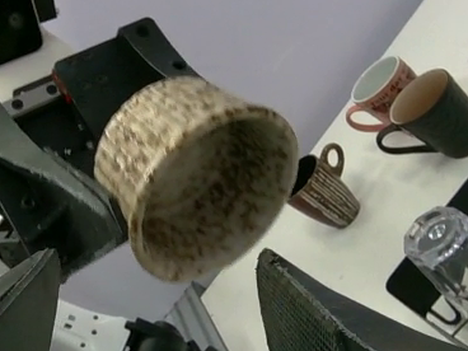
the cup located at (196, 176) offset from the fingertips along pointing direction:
4.9 cm
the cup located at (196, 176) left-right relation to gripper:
Right
